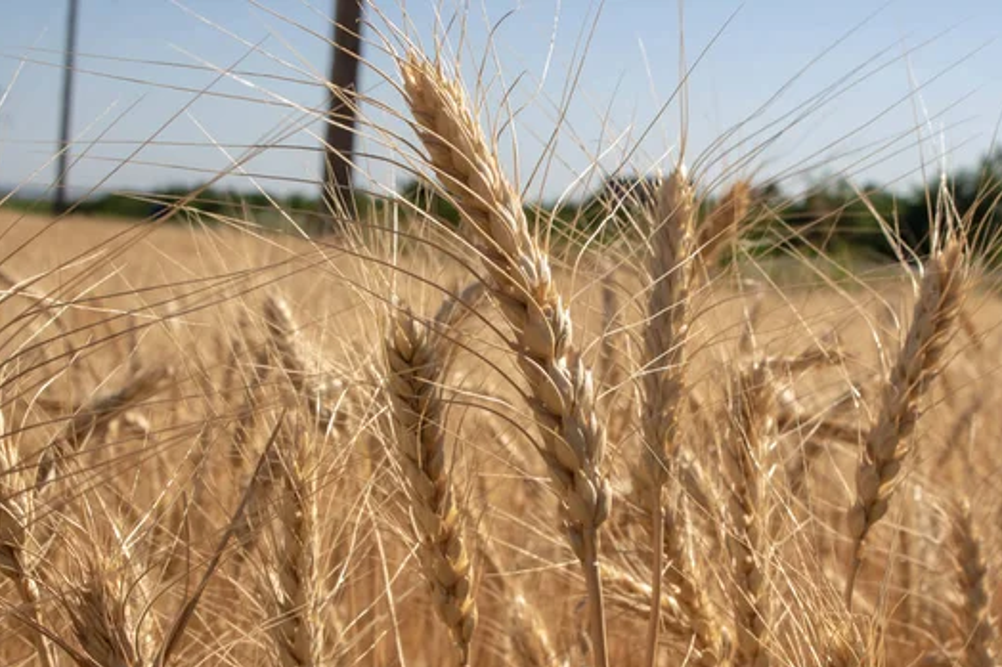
Operator: How far is the golden wheat stalk at (907,394) from where the picture was taken? I need it in inches. Roughly is fine. Number only.
Robot: 16
Operator: If I'm looking through this camera, how far away is the spot at pixel (109,629)? I need it in inches. Roughly is fine. Number only.
Robot: 13
Operator: Could you check if the spot at pixel (304,488) is closer to the camera than 7 in? Reply YES or NO.
Robot: NO
Operator: Tell me the distance between the golden wheat stalk at (907,394) and the spot at pixel (693,597). I need it in inches. Roughly is fine. Number only.
Robot: 3
Operator: Say the depth of the spot at pixel (693,597). I need it in inches. Roughly is fine. Number only.
Robot: 16
Operator: Is the gap between the camera and the spot at pixel (480,163) smaller than 7 in? Reply YES or NO.
Robot: NO
Operator: The spot at pixel (304,488) and the spot at pixel (109,629): distance? I need it in inches. Roughly is fine. Number only.
Robot: 3
